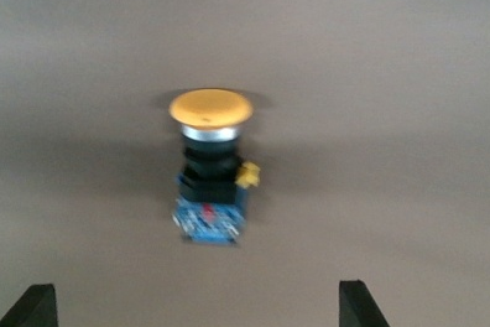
Input: My camera shows the button at pixel (208, 170); should I move up or down in this frame to point straight at it?
1: up 2: down
Output: 1: up
Input: Determine the axial distance between the fingertips and the button at pixel (208, 170).
1: 9.3cm 2: 20.5cm
Output: 1: 9.3cm
